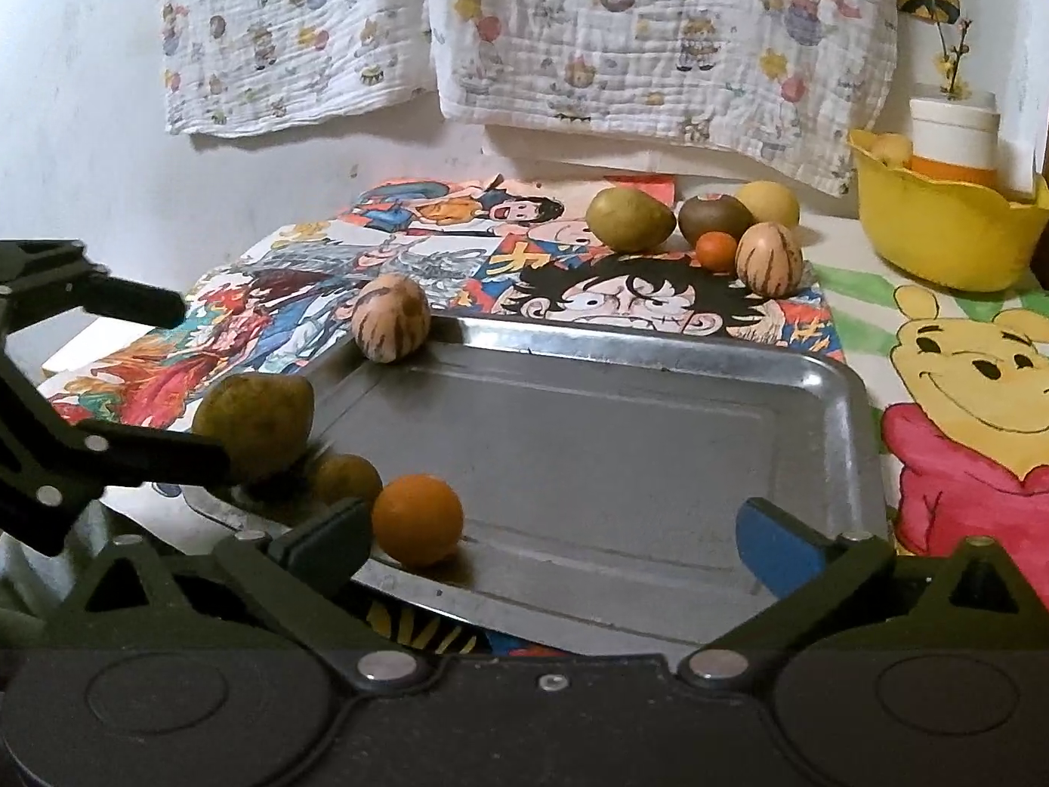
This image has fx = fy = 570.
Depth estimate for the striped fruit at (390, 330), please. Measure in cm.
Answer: 32 centimetres.
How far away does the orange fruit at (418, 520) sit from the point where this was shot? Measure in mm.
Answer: 185 millimetres.
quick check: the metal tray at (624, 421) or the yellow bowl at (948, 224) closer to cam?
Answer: The metal tray.
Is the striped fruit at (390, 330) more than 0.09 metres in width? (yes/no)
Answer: No.
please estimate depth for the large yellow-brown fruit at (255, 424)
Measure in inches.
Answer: 9 inches.
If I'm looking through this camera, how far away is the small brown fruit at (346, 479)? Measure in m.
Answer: 0.21 metres.
